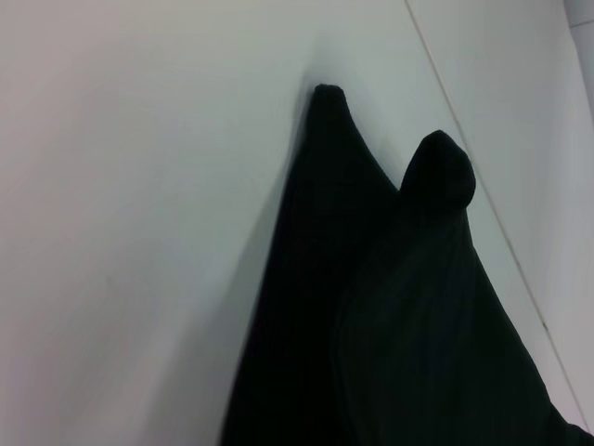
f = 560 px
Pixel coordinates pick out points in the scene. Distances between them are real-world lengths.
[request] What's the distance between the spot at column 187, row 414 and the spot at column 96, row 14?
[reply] 11.8 centimetres
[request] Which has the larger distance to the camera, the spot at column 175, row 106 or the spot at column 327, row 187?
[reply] The spot at column 327, row 187
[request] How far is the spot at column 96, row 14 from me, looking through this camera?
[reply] 15.7 centimetres
